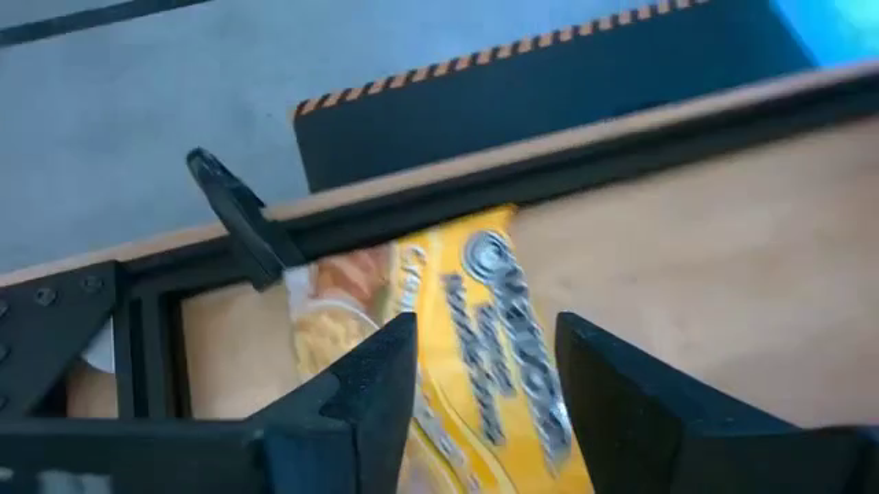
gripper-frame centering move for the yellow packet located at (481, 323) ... 0.01 metres to the right, then 0.04 metres down
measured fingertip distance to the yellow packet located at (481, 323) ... 0.08 metres
